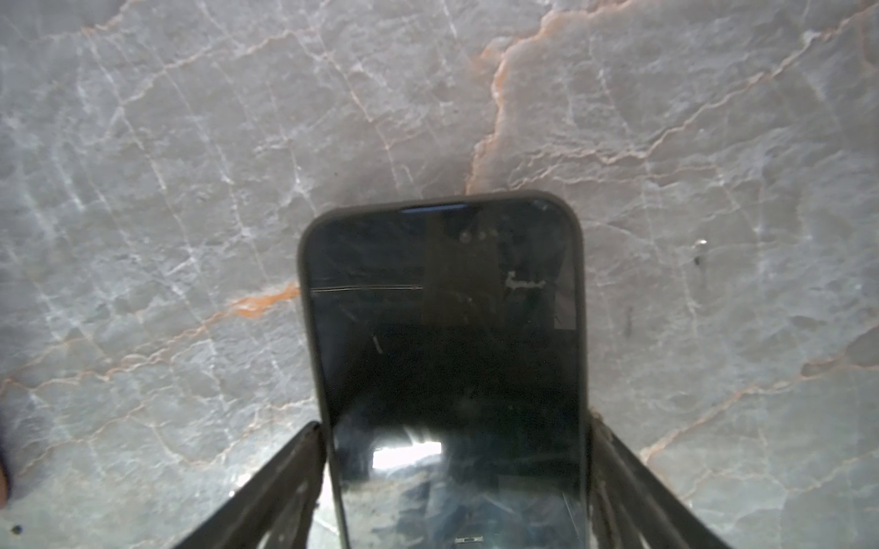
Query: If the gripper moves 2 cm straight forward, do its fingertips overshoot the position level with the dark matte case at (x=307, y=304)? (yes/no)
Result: yes
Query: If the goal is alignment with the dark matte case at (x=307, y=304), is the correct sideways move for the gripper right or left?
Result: left
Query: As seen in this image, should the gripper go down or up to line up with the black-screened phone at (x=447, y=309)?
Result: up
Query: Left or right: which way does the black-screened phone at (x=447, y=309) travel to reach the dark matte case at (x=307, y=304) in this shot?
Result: left
